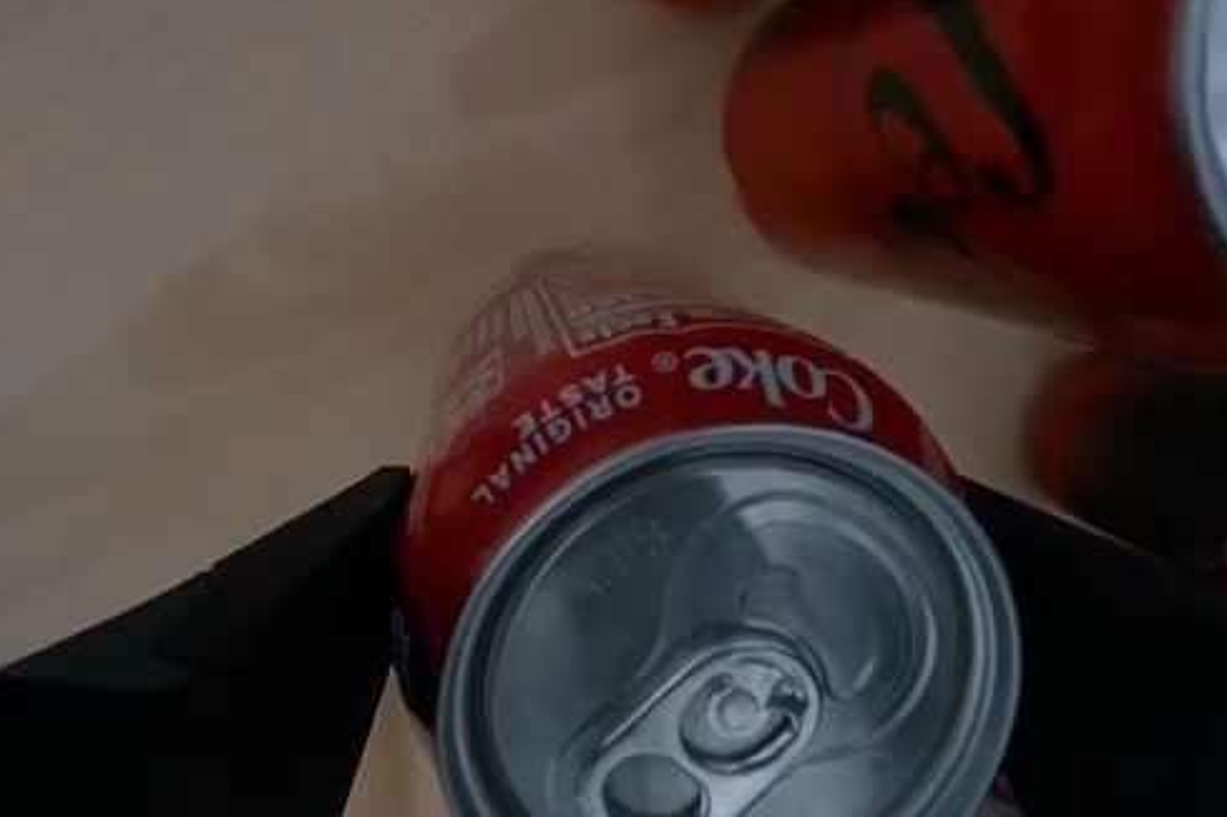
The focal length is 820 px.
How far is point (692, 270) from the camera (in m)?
0.19
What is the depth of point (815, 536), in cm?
7.6
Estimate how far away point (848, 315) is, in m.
0.24
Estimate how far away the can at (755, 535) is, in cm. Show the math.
Physical size ≈ 5.7 cm
Edges: (403, 535), (981, 535)
Size in the image = 981 − 403 = 578 px
Distance from the camera = focal length × physical size / size in the image = 820 × 5.7 / 578 = 8.1 cm
